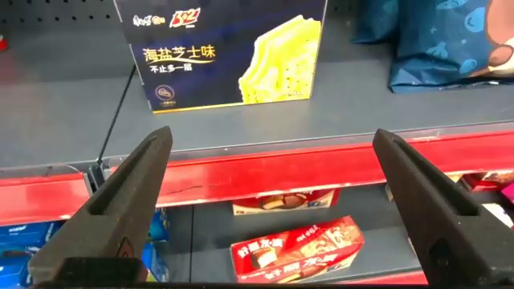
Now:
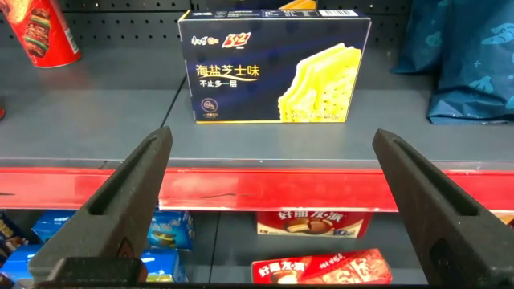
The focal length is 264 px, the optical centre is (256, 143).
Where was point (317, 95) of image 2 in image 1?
[279, 72]
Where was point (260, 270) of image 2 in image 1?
[240, 252]
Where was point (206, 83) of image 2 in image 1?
[158, 68]
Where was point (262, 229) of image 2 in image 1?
[238, 210]
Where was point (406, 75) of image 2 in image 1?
[367, 45]
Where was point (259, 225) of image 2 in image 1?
[235, 206]
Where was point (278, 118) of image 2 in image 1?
[240, 100]
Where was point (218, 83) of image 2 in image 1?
[170, 67]
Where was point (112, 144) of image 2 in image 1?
[57, 147]
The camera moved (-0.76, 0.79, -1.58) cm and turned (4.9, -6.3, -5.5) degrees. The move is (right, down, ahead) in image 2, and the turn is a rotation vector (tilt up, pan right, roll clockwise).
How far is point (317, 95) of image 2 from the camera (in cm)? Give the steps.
Same point in image 1: (279, 72)
Lens distortion: small
Corrected for the turn = (279, 72) rotated by (-4.9, 6.3, 5.5) degrees = (314, 99)
Parallax in y = 99 - 95 = 4 px, too small to triangulate
Depth by eye ≈ 33.2 cm
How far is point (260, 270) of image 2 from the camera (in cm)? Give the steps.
Same point in image 1: (240, 252)
Lens distortion: small
Corrected for the turn = (240, 252) rotated by (-4.9, 6.3, 5.5) degrees = (257, 278)
Parallax in y = 278 - 270 = 8 px, too small to triangulate
Depth by eye ≈ 58.5 cm
